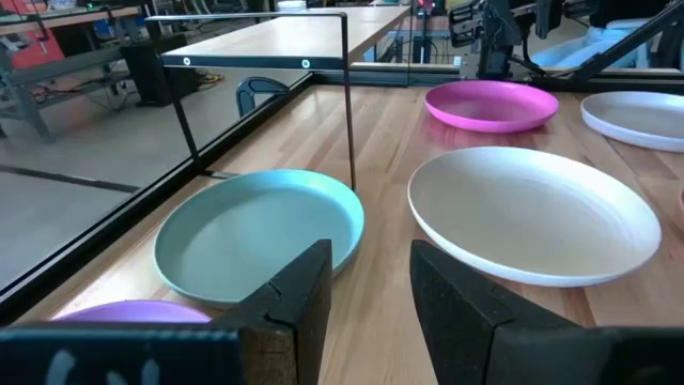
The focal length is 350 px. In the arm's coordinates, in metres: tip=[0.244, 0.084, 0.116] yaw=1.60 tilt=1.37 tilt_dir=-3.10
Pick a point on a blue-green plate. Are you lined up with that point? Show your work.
Blue-green plate: at (258, 231)
Spot straight below the gripper: below the picture
Offset right in the picture ≈ -0.103 m
Offset up in the picture ≈ 0.184 m
Picture right, in the arm's axes = (cos(yaw), sin(yaw)) = (cos(1.60), sin(1.60)) = (-0.029, 1.000)
Picture up, in the arm's axes = (-sin(yaw), cos(yaw)) = (-1.000, -0.029)
Move = offset right · picture right + offset up · picture up = -0.103 · (-0.029, 1.000) + 0.184 · (-1.000, -0.029) = (-0.181, -0.108) m
Target = tip + move = (0.244, 0.084) + (-0.181, -0.108) = (0.063, -0.024) m
Distance to move = √((-0.181)² + (-0.108)²) = 0.211 m
Lined up (within 0.02 m)? 0.211 ≥ 0.02, so no
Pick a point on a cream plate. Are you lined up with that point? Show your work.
Cream plate: at (534, 209)
Spot straight below the gripper: below the picture
Offset right in the picture ≈ 0.169 m
Offset up in the picture ≈ 0.200 m
Picture right, in the arm's axes = (cos(yaw), sin(yaw)) = (cos(1.60), sin(1.60)) = (-0.029, 1.000)
Picture up, in the arm's axes = (-sin(yaw), cos(yaw)) = (-1.000, -0.029)
Move = offset right · picture right + offset up · picture up = 0.169 · (-0.029, 1.000) + 0.200 · (-1.000, -0.029) = (-0.205, 0.163) m
Target = tip + move = (0.244, 0.084) + (-0.205, 0.163) = (0.039, 0.247) m
Distance to move = √((-0.205)² + 0.163²) = 0.262 m
Lined up (within 0.02 m)? 0.262 ≥ 0.02, so no
